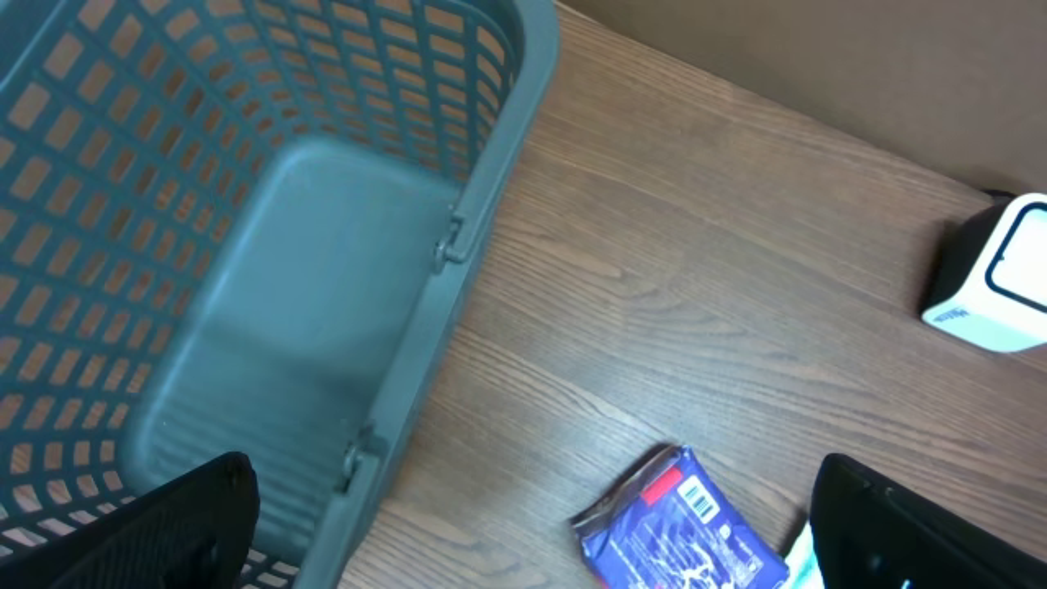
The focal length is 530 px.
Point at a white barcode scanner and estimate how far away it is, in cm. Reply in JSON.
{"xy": [987, 301], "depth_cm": 46.6}
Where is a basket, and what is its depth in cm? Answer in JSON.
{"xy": [259, 148], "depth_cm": 50.0}
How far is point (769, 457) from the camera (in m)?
0.491
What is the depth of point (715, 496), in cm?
42.3
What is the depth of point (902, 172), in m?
0.562
